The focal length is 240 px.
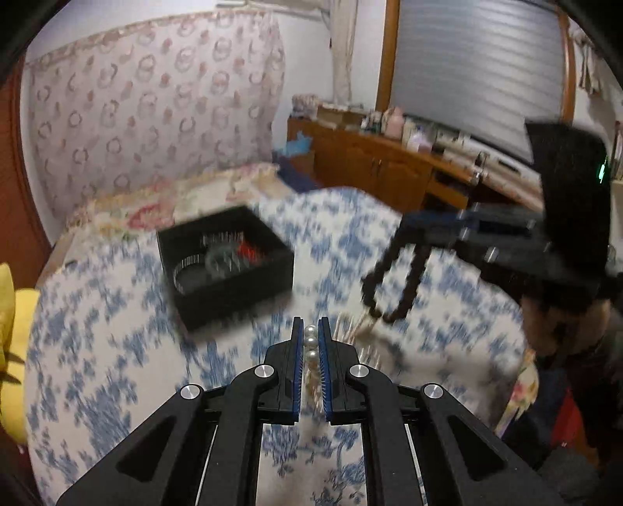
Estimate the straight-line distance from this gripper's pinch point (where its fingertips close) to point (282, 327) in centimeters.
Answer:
11.2

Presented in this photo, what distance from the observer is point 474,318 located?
258 millimetres

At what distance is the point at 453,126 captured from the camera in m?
1.281

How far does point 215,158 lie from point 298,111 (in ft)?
2.939

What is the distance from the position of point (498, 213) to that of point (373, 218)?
0.946 ft

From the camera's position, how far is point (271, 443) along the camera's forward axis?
147 mm

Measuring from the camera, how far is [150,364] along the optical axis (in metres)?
0.179

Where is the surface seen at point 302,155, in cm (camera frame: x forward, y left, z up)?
(181.7, 7.3, 89.1)

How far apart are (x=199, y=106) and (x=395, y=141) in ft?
5.116

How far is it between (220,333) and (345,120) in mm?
1808

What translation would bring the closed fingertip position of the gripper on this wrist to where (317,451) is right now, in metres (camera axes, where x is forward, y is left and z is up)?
(0.014, -0.005, -0.110)

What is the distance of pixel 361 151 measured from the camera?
1.501 meters

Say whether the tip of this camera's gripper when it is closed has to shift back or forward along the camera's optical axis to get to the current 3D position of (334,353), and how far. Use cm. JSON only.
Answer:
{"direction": "back", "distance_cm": 3.7}

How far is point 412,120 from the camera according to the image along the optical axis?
1.517 meters

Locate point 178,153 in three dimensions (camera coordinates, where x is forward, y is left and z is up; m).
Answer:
(1.627, 1.115, 0.930)

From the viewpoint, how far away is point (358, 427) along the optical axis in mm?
162

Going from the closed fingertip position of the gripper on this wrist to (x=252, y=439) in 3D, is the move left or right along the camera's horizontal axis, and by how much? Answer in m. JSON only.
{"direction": "left", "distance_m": 0.016}

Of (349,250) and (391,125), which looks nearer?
(349,250)

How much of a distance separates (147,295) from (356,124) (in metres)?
1.868

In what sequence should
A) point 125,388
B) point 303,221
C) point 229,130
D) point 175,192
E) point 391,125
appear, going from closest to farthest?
point 125,388 < point 303,221 < point 175,192 < point 391,125 < point 229,130

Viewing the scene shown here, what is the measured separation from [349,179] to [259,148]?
0.952 metres

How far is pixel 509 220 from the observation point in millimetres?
134

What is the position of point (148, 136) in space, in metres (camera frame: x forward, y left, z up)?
(1.377, 1.293, 1.024)

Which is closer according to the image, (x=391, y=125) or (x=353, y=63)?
(x=391, y=125)

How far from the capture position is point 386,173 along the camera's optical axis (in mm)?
1403

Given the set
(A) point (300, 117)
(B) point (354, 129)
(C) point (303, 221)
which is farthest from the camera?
(A) point (300, 117)

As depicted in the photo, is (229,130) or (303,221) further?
(229,130)
